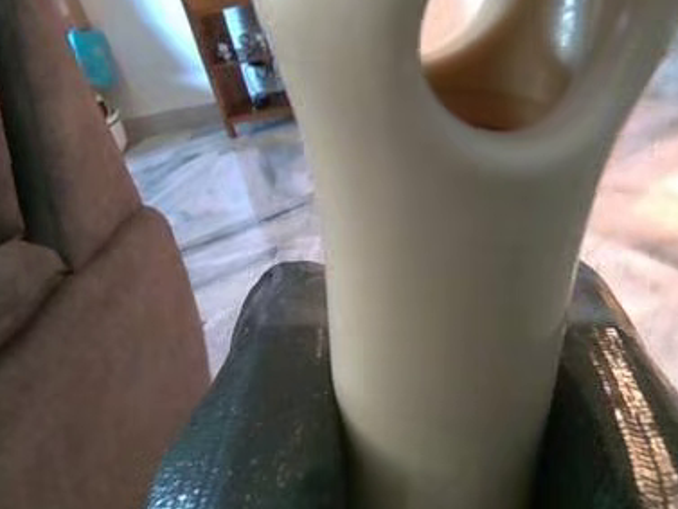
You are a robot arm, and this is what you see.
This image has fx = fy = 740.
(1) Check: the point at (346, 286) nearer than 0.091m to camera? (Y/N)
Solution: Y
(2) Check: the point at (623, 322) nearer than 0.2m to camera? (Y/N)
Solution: Y
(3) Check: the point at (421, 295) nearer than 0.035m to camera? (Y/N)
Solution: N
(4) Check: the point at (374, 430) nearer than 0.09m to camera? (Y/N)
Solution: Y
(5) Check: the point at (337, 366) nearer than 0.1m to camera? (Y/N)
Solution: Y
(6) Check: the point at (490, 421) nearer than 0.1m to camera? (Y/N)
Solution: Y
